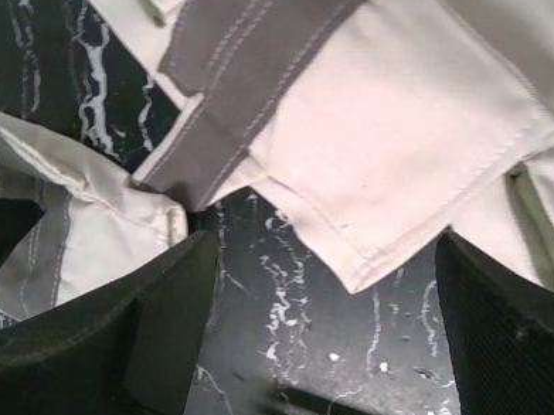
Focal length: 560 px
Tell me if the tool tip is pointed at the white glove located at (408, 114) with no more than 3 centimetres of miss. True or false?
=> false
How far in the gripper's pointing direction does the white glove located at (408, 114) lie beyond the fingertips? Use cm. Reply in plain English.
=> The forward distance from the fingertips along the approach axis to the white glove located at (408, 114) is 9 centimetres.
